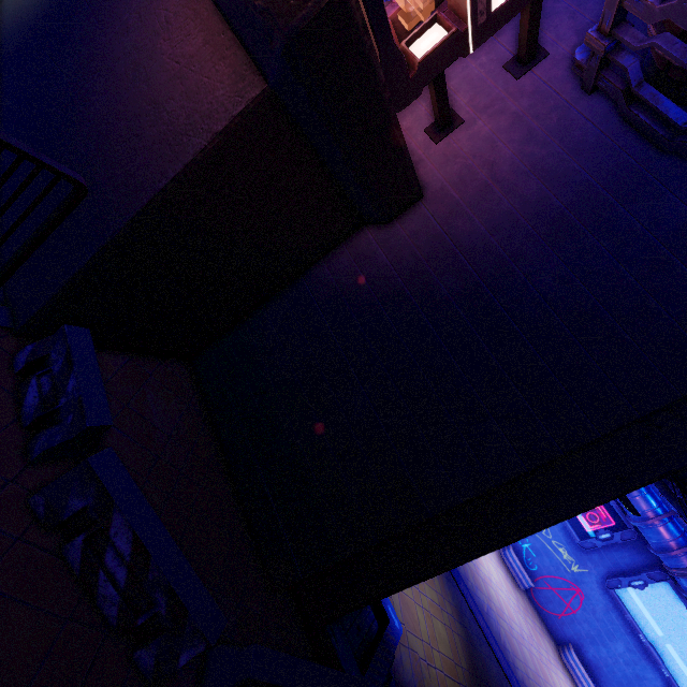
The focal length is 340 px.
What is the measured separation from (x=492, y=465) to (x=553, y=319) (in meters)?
2.24

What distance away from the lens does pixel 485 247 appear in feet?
17.6

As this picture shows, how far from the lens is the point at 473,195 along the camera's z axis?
5559mm

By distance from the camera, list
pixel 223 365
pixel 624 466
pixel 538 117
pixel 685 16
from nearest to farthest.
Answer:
pixel 685 16, pixel 624 466, pixel 538 117, pixel 223 365

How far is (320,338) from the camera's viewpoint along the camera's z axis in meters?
6.26

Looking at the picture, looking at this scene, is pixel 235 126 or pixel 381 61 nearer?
pixel 235 126

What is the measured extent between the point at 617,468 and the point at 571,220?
138 inches

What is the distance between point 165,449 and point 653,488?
23.0 meters

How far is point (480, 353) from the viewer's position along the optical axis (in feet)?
16.9

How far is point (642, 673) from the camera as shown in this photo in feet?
62.4

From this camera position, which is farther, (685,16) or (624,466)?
(624,466)

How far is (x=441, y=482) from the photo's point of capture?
200 inches

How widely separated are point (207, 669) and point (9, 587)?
8.16ft

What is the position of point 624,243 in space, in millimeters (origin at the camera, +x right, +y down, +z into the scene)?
(3805, -1360, 4656)

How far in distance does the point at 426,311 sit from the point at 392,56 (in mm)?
3395

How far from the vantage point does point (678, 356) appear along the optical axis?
425 centimetres

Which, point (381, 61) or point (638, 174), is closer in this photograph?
point (381, 61)

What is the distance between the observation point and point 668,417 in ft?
14.9

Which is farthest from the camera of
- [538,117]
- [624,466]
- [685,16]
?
[538,117]

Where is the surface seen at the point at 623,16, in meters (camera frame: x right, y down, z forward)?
(3.36, -3.93, 4.12)

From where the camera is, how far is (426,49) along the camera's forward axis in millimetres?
4559

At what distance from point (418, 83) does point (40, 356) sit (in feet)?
20.3

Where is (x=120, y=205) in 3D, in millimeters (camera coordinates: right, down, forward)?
(-2733, -1693, 4215)
